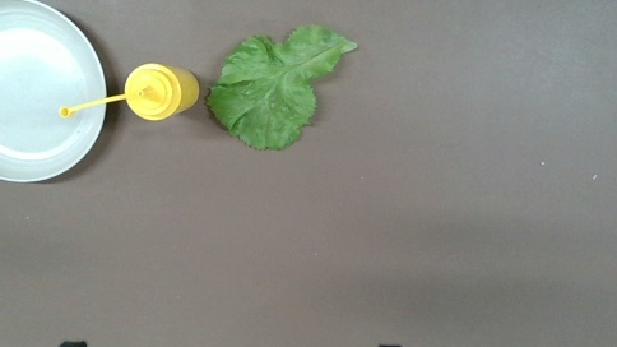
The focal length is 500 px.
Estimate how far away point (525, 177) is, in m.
0.572
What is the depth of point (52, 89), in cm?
54.9
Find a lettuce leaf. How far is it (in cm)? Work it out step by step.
Position in the image: (261, 98)
Endpoints: (237, 136), (308, 26)
Size in the image = √((308 - 237)² + (136 - 26)²) = 131 px
True size ≈ 14.3 cm
Distance = focal length · true size / size in the image = 500 · 14.3 / 131 = 54.6 cm
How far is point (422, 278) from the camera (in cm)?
59.5
